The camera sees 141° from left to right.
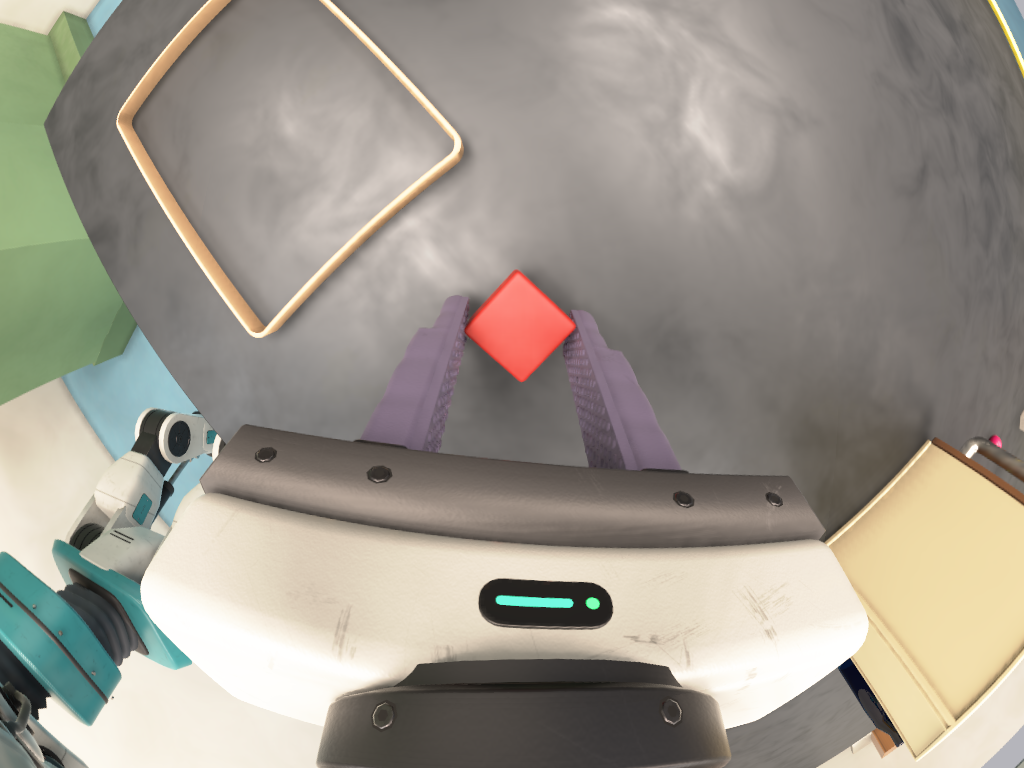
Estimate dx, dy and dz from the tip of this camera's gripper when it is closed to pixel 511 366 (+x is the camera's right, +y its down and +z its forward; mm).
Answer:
(-3, 22, -22)

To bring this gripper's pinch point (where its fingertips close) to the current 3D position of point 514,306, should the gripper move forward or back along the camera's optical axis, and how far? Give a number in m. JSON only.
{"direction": "back", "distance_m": 0.031}

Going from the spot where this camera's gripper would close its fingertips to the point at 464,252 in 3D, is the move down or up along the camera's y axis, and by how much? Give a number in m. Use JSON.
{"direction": "up", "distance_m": 0.040}

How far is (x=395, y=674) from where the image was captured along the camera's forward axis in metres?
0.041

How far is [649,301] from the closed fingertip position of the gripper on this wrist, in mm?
78

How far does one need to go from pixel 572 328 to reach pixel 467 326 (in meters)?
0.046

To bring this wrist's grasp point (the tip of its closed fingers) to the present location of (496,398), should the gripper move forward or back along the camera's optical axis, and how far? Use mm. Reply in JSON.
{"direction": "forward", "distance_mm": 31}

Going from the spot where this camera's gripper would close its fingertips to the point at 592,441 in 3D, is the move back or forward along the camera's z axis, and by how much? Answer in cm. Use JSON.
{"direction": "back", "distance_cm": 7.4}

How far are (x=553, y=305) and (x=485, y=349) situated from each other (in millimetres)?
35

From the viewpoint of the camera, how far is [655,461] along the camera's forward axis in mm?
102

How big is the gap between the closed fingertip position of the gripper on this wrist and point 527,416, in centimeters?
6.0

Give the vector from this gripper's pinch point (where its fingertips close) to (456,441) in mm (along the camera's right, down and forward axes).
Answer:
(-36, 64, 39)

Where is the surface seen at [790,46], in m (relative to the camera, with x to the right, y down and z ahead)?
(0.184, -0.223, 0.165)

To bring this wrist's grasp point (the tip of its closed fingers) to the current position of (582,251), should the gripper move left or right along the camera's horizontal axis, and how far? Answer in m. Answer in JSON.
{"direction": "right", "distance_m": 0.035}

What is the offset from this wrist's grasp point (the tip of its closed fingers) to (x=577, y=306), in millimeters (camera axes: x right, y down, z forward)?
(33, -13, 15)

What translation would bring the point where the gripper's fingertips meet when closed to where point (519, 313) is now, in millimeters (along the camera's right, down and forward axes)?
(1, -1, -30)

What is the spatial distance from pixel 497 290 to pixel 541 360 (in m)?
0.037

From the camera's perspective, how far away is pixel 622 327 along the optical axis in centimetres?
22.6

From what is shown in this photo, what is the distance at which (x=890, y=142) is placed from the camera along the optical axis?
18.1cm

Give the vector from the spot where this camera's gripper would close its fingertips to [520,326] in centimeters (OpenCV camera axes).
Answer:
(0.1, 0.5, -2.8)
